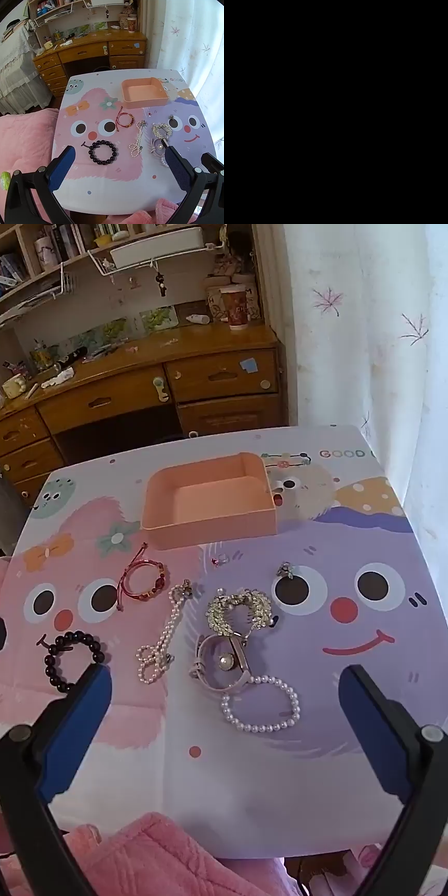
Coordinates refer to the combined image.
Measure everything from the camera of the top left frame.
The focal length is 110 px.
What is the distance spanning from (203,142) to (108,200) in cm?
41.2

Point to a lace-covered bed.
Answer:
(11, 69)

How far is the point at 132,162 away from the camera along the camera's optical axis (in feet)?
0.998

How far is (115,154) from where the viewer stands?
0.321 m

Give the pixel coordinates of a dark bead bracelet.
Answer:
[103, 152]

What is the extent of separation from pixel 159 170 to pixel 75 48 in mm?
1055

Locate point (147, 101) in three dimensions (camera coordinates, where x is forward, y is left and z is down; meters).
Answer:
(0.383, -0.134, -0.039)

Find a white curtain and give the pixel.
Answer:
[214,60]

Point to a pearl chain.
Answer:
[139,136]

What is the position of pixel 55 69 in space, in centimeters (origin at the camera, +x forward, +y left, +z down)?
(97.3, 62.1, -46.7)

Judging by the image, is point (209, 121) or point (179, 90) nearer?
point (209, 121)

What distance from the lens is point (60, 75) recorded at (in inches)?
41.44

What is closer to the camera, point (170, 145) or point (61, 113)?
point (170, 145)

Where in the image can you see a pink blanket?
(16, 146)

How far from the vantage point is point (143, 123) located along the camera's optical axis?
366 millimetres

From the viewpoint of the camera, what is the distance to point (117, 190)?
260 mm

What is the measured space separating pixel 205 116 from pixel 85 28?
1.511 metres

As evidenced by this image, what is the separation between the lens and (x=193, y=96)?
16.70 inches

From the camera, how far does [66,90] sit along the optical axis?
517mm

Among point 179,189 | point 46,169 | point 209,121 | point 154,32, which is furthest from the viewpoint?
point 154,32

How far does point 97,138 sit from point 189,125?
37.2 cm

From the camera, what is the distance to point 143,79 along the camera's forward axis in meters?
0.451

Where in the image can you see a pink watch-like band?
[153,149]
